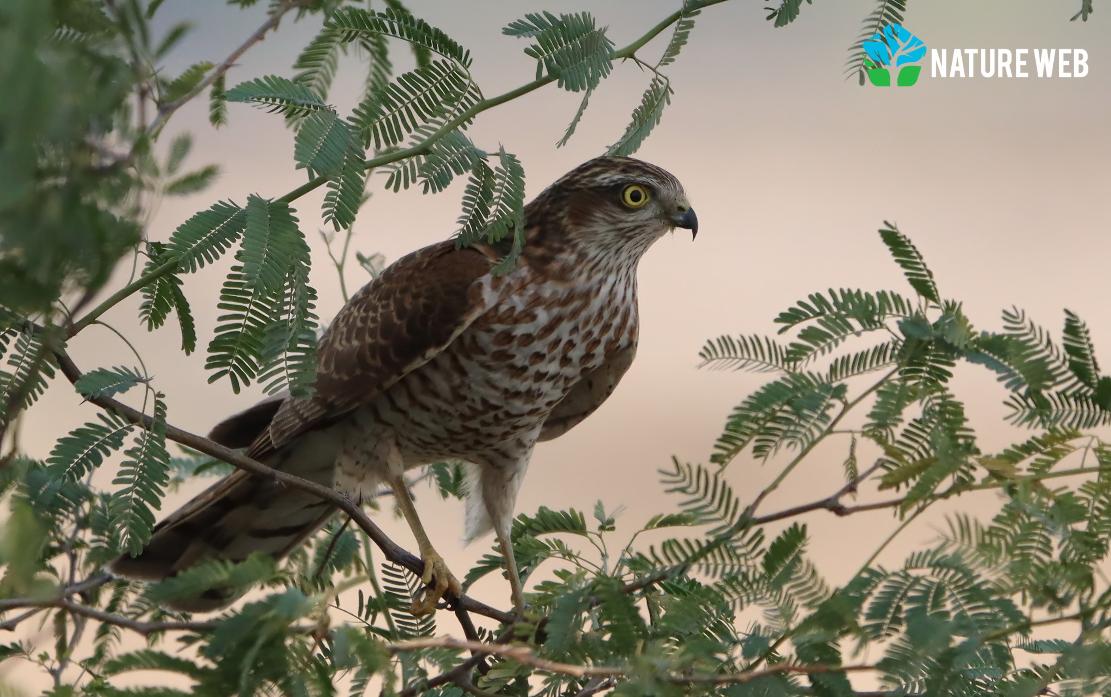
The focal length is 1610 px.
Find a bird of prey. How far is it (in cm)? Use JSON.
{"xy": [446, 379], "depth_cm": 87.8}
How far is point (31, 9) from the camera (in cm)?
43.2
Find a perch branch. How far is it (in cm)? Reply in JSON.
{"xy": [278, 477], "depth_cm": 69.9}
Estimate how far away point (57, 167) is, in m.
0.451
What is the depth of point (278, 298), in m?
0.613
